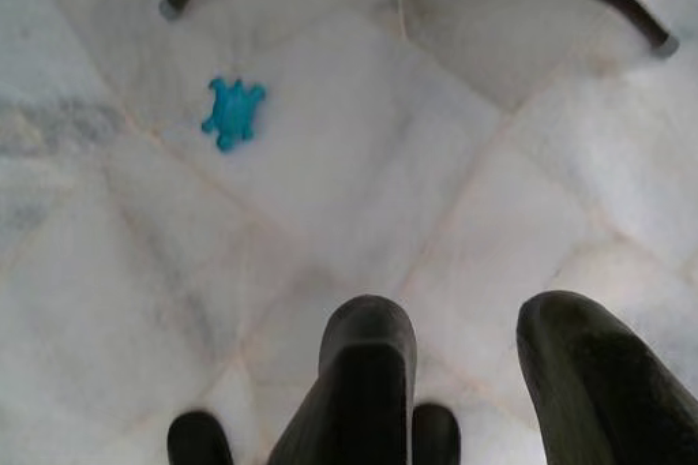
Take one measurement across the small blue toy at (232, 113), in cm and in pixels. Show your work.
True size ≈ 8.9 cm
Opposite edges: (226, 152), (238, 81)
Apparent size = √((238 - 226)² + (152 - 81)²) = 72 px
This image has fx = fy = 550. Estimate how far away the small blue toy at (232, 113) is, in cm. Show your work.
Distance from the camera = focal length · true size / apparent size = 550 · 8.9 / 72 = 68.0 cm
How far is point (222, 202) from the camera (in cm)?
67.2
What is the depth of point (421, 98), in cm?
67.7
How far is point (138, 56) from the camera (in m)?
0.70
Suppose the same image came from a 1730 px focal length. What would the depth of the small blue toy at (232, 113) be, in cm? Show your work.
Distance from the camera = focal length · true size / apparent size = 1730 · 8.9 / 72 = 213.8 cm
